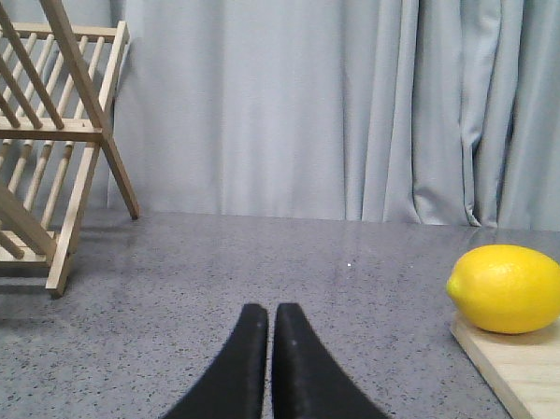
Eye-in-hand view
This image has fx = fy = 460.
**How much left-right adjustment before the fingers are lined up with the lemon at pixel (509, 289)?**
right by 16.4 cm

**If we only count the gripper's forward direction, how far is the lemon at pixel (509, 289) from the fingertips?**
approx. 17.6 cm

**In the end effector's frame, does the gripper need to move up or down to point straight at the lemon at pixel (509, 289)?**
down

